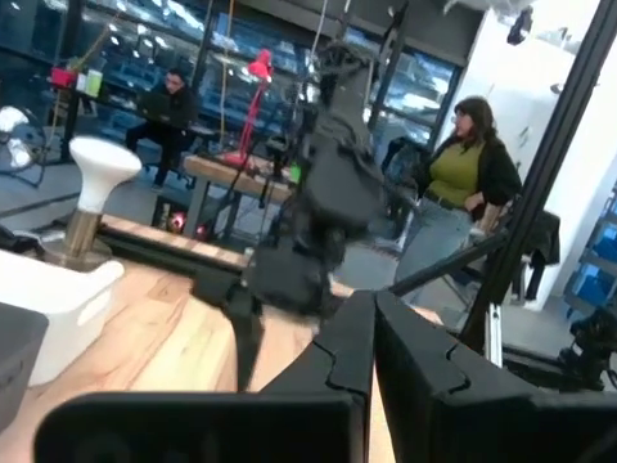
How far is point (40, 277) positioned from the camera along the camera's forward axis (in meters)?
0.476

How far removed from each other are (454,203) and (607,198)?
6.858 feet

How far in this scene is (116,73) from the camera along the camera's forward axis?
3.942 meters

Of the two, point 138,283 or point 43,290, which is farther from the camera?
point 138,283

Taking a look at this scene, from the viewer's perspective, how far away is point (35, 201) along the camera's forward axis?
3014 millimetres

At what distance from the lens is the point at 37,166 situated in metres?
3.465

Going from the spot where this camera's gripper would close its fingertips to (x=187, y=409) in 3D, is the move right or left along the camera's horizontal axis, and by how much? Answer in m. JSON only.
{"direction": "left", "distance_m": 0.028}

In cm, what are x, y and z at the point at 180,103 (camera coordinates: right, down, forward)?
(-108.9, -109.6, 364.8)

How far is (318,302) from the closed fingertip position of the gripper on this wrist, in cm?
25.5

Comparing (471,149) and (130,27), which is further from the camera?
(130,27)

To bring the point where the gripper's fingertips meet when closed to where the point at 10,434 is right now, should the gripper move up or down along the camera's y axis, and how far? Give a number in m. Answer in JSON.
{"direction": "down", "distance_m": 0.134}

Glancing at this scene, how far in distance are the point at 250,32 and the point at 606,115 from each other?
10.664 ft

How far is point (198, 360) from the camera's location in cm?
48.5

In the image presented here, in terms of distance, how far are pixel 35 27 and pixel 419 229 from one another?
3.919 meters

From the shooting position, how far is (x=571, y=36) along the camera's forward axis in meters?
3.373

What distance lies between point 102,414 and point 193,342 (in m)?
0.510

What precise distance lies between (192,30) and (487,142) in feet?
9.813

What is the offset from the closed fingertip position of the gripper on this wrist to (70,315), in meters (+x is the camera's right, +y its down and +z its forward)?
(-0.224, 0.053, 0.265)

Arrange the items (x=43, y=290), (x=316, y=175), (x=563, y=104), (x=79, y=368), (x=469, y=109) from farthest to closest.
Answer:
(x=469, y=109) > (x=563, y=104) > (x=43, y=290) > (x=79, y=368) > (x=316, y=175)

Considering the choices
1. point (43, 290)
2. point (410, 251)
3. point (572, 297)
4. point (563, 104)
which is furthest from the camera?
point (572, 297)

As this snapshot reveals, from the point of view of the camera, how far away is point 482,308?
2.299ft

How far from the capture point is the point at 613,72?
3007mm

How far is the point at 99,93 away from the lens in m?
3.695

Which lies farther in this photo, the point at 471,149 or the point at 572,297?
the point at 572,297

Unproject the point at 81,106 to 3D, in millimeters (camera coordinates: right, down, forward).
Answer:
(-1989, -1103, 3785)

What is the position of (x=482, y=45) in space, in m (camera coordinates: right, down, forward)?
(1.534, -1.634, 3.562)

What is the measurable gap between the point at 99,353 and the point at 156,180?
3.674 m
